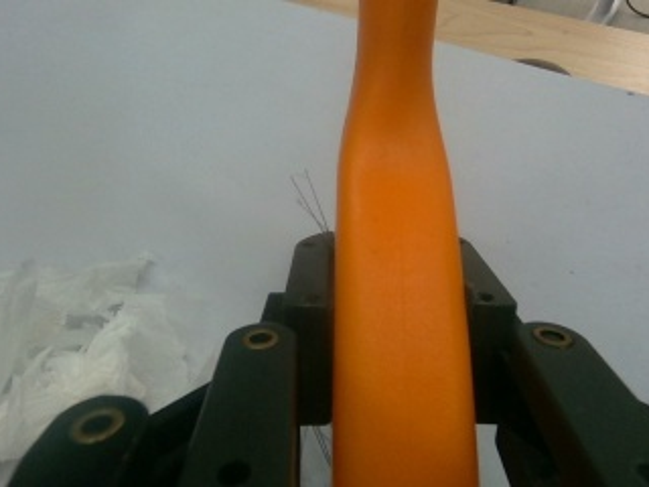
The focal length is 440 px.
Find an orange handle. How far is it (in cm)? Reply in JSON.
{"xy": [404, 408], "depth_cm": 6.8}
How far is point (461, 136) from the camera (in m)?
0.222
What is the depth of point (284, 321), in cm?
7.8
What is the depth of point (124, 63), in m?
0.280
